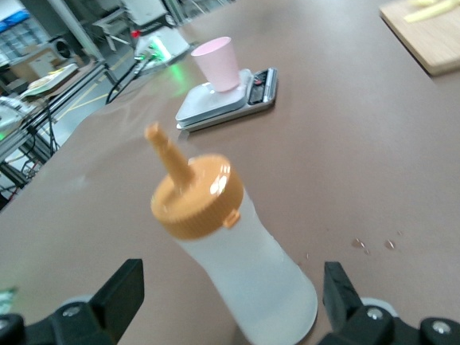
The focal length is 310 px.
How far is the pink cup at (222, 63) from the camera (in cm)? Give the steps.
Real size ≈ 6.5 cm
Endpoints: (201, 69), (235, 61)
Apparent size = √((235 - 201)² + (69 - 61)²) = 35 px
Depth = focal length × real size / apparent size = 310 × 6.5 / 35 = 57.6 cm
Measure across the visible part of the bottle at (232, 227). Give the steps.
Real size ≈ 4.7 cm
Endpoints: (191, 256), (256, 212)
Apparent size = √((256 - 191)² + (256 - 212)²) = 78 px
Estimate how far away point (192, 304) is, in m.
0.305
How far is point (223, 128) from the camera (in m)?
0.566
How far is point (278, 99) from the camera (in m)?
0.572
